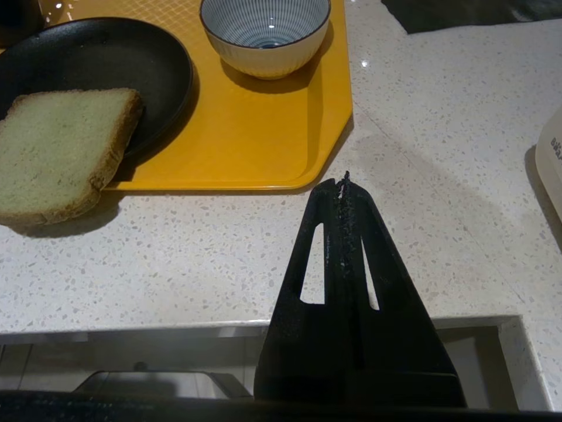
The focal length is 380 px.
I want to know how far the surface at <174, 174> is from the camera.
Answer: about 30.4 cm
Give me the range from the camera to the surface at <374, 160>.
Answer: about 29.9 cm
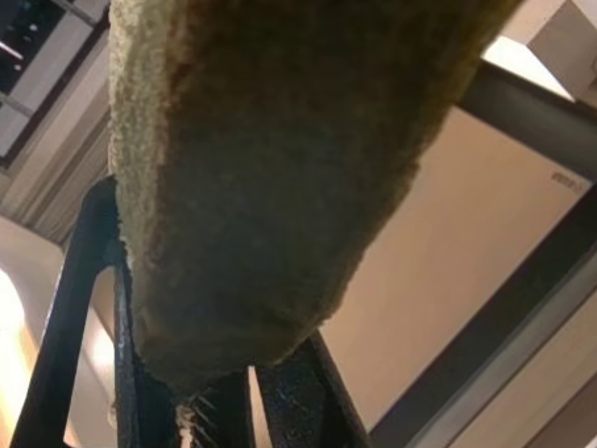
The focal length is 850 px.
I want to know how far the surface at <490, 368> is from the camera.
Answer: about 324.8 cm
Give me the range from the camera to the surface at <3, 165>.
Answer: about 498.5 cm
